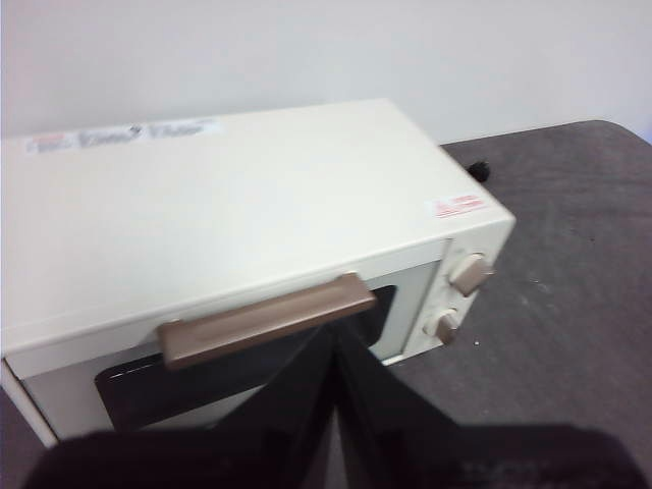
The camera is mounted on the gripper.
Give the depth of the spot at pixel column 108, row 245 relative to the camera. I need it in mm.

292

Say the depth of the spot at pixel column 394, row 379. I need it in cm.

9.6

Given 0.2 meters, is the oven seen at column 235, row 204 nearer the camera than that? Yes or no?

No

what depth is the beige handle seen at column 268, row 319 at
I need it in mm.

284

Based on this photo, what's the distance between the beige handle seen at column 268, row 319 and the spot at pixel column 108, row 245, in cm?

11.1

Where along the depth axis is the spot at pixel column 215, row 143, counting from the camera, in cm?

38.8

